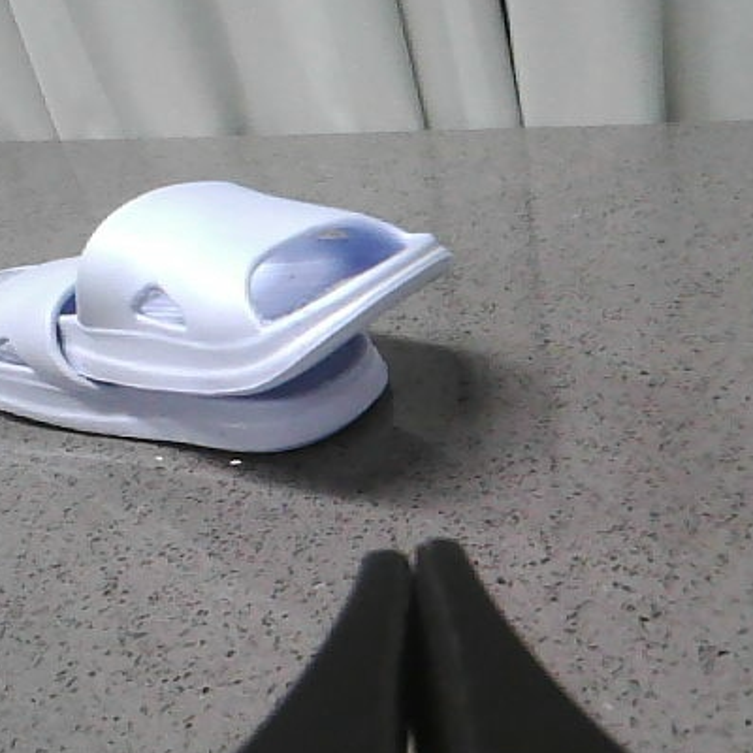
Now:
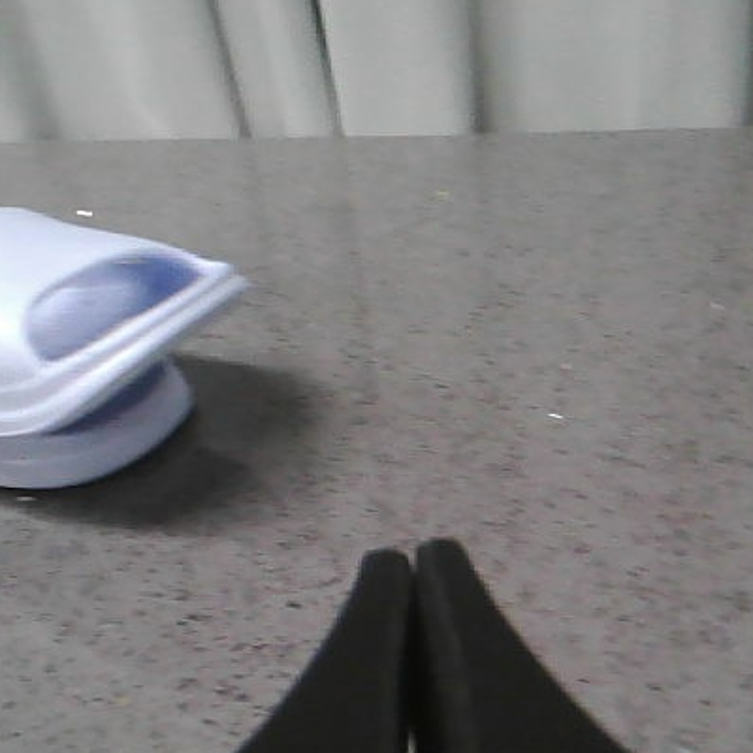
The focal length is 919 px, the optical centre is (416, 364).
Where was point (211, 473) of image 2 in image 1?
[412, 448]
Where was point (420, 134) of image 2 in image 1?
[608, 125]
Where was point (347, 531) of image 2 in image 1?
[553, 513]
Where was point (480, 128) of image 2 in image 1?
[672, 118]
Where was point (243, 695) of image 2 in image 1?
hidden
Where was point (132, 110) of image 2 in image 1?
[320, 104]
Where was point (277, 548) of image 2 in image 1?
[483, 525]
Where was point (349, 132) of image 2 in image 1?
[533, 124]
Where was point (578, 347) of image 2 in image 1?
out of view
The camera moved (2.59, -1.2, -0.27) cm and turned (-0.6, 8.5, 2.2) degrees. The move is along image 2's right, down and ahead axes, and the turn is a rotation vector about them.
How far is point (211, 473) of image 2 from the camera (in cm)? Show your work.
Same point in image 1: (412, 448)
Lens distortion: small
Corrected for the turn = (412, 448) rotated by (0.6, -8.5, -2.2) degrees = (278, 442)
Shift in x = 278 − 211 = 67 px
Pixels from centre = 278 − 416 = -138 px
Depth = (focal length × move right − pixels from centre × move ahead) ÷ shift = (919 × 2.59 − (-138) × (-0.27)) ÷ 67 = (2380.21 − 37.26) ÷ 67 = 2342.95 ÷ 67 = 35.0 cm
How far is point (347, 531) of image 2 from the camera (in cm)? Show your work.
Same point in image 1: (553, 513)
Lens distortion: small
Corrected for the turn = (553, 513) rotated by (0.6, -8.5, -2.2) degrees = (421, 499)
Shift in x = 421 − 347 = 74 px
Pixels from centre = 421 − 416 = 5 px
Depth = (focal length × move right − pixels from centre × move ahead) ÷ shift = (919 × 2.59 − 5 × (-0.27)) ÷ 74 = (2380.21 − (-1.35)) ÷ 74 = 2381.56 ÷ 74 = 32.2 cm
